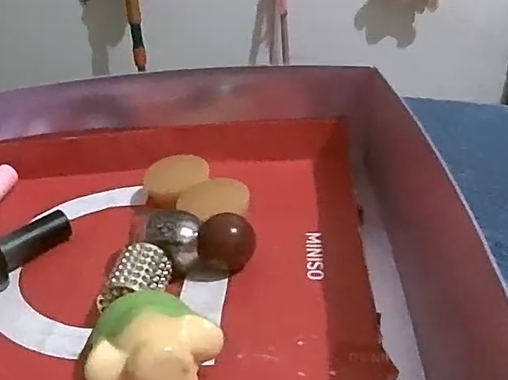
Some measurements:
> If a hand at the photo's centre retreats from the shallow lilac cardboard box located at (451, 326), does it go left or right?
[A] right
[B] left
B
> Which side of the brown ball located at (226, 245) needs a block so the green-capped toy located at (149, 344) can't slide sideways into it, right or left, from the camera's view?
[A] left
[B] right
A
